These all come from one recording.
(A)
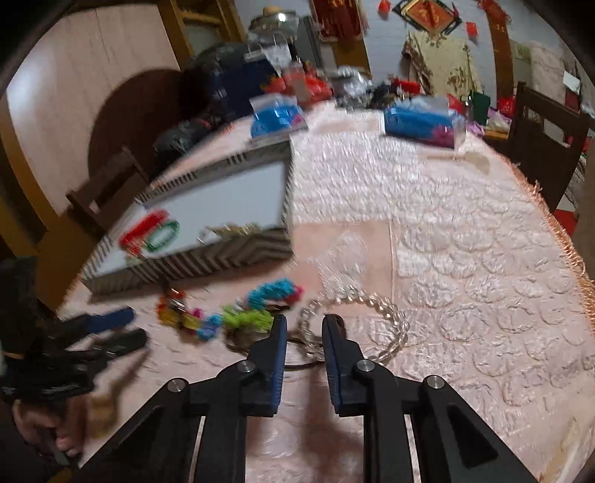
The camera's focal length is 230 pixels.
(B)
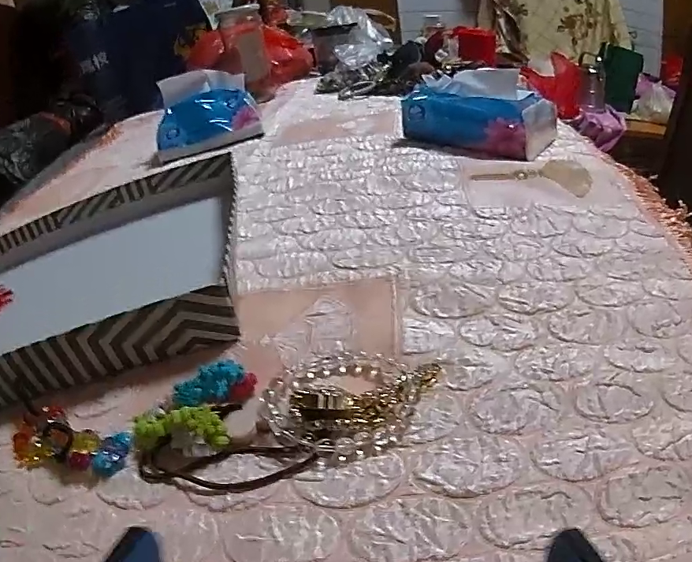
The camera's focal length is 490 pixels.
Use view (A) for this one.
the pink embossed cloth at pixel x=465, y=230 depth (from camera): 16.7 centimeters
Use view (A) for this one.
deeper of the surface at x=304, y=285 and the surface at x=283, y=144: the surface at x=283, y=144
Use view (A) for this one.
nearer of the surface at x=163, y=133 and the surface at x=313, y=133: the surface at x=313, y=133
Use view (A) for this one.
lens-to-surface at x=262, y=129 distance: 46.0 centimeters
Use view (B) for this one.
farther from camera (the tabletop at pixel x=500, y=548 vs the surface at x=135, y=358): the surface at x=135, y=358
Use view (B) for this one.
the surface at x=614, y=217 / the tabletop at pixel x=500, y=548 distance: 27.8 centimeters
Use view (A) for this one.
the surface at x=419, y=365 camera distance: 11.2 centimeters
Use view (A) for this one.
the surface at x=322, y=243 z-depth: 19.9 centimeters
